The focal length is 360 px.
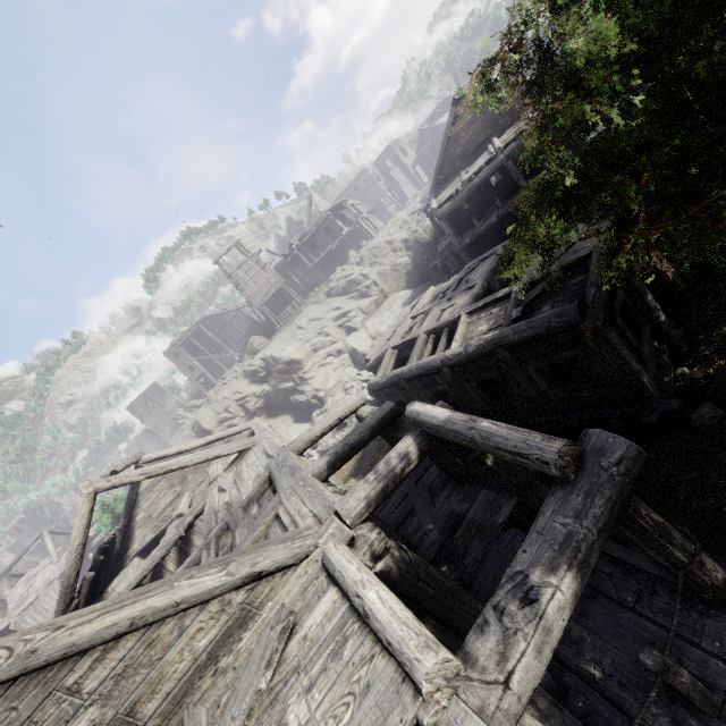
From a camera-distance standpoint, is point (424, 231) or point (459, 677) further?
point (424, 231)

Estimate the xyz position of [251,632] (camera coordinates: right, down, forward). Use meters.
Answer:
(-1.37, 3.31, 4.46)

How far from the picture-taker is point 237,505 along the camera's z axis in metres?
8.78

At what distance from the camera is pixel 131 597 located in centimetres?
416

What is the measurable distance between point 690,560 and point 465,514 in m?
4.15

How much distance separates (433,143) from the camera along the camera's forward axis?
209 feet

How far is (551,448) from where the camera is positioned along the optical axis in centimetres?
375

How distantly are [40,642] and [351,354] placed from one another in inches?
903

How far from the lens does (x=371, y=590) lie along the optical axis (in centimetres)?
391

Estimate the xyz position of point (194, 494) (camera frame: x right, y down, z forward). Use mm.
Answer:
(-7730, 6012, 16656)

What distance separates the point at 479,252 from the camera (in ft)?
79.4

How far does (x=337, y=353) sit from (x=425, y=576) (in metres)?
21.7

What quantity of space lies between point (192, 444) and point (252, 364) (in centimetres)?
1094

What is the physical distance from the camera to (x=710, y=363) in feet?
28.4

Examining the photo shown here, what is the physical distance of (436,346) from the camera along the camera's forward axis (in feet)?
46.8

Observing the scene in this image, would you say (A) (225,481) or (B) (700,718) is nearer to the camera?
(B) (700,718)

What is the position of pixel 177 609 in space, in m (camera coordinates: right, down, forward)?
(-2.14, 2.85, 4.19)

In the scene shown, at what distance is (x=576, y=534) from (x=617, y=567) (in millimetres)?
2448

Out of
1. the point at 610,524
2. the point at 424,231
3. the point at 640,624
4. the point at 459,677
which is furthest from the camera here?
the point at 424,231

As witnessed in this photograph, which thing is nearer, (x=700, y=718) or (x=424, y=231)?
(x=700, y=718)

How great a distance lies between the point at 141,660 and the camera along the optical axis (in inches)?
161

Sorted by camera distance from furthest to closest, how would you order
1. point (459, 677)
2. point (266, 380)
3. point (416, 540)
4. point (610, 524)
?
point (266, 380) > point (416, 540) > point (610, 524) > point (459, 677)

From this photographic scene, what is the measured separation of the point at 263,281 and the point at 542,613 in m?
33.5
